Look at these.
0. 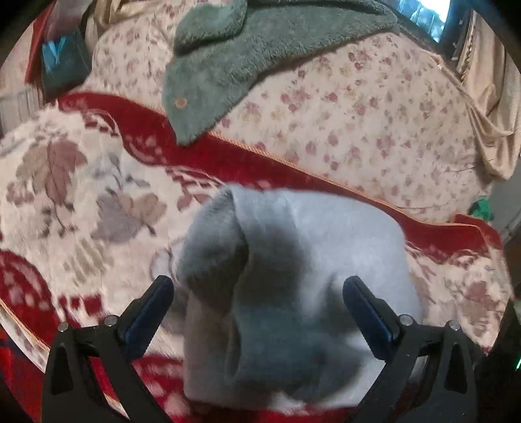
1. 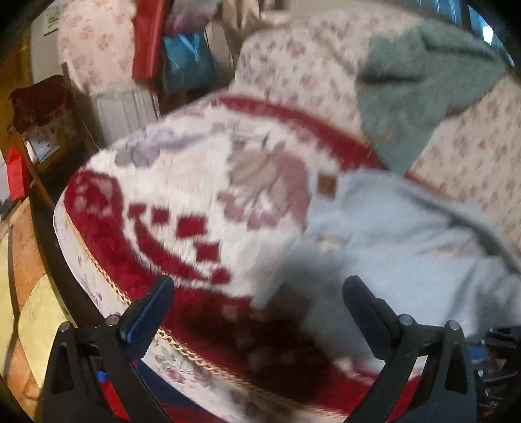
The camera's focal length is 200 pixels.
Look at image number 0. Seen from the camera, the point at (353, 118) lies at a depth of 39.5 cm.
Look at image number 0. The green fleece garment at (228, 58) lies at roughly 31.0 cm from the camera.
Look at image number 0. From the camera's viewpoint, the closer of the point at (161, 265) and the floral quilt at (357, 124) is the point at (161, 265).
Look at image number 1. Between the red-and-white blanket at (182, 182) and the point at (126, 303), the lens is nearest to the point at (126, 303).
